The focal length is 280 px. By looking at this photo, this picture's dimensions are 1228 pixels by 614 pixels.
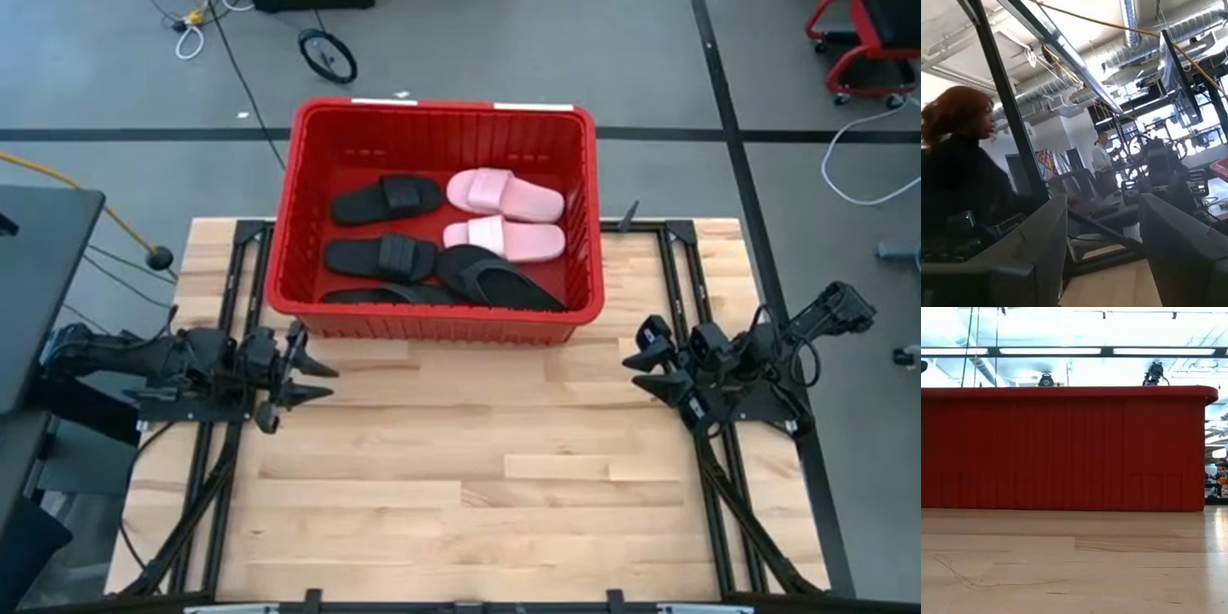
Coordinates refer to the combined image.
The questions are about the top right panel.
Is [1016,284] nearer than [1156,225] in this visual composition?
Yes

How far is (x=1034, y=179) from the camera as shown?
82.2 centimetres

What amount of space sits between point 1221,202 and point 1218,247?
87.2 cm

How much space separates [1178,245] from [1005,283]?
0.170 ft

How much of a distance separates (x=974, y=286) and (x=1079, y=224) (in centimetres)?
80.2

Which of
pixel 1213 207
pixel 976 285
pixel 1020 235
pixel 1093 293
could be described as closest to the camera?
pixel 976 285

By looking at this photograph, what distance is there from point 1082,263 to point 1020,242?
0.829 metres

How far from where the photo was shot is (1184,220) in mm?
80

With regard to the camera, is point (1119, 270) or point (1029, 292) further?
point (1119, 270)

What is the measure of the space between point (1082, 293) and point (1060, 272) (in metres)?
0.664

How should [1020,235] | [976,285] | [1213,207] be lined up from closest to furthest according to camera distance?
[976,285], [1020,235], [1213,207]

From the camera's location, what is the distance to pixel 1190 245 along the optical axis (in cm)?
6.8

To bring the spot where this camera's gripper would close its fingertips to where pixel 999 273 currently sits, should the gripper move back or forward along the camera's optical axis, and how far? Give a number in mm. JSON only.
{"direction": "back", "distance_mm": 72}

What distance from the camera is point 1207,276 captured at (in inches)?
2.36

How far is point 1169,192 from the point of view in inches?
22.20

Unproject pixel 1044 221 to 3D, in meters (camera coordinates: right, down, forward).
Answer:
(-0.009, 0.020, 0.080)

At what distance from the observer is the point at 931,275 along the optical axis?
0.113 feet

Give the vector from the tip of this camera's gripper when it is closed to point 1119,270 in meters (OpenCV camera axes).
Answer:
(0.108, 0.296, 0.634)

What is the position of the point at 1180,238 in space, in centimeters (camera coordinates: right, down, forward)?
(2.8, 2.2, 7.2)

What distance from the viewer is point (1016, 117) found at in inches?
32.56

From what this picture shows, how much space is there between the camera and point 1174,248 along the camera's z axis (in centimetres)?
7.5

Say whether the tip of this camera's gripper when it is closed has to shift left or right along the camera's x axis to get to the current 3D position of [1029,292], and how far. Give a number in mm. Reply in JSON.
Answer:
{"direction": "left", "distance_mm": 22}

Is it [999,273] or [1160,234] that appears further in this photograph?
[1160,234]

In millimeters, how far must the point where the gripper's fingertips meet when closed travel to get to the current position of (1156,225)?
23

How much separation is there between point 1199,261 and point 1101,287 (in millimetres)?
683

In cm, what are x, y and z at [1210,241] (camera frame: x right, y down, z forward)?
(3.3, 2.2, 6.6)

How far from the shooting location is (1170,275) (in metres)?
0.079
